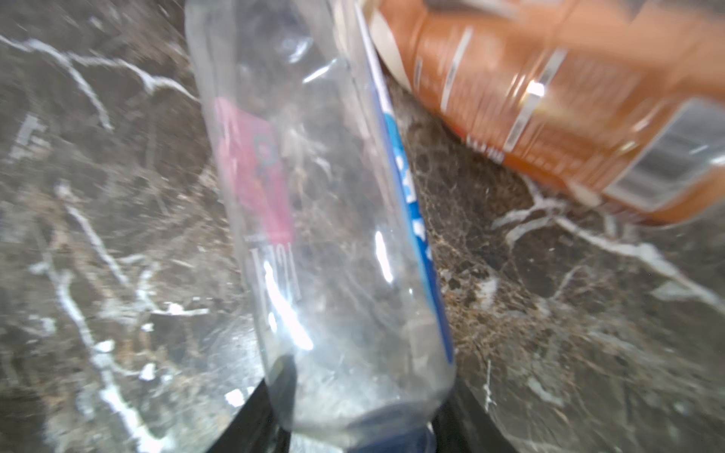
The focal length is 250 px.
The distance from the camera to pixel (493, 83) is 8.6 cm.
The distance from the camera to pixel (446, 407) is 6.8 cm.
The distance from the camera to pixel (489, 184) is 13.2 cm.
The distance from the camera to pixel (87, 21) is 21.4 cm.
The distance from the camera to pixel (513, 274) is 12.4 cm.
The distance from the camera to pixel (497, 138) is 9.3 cm.
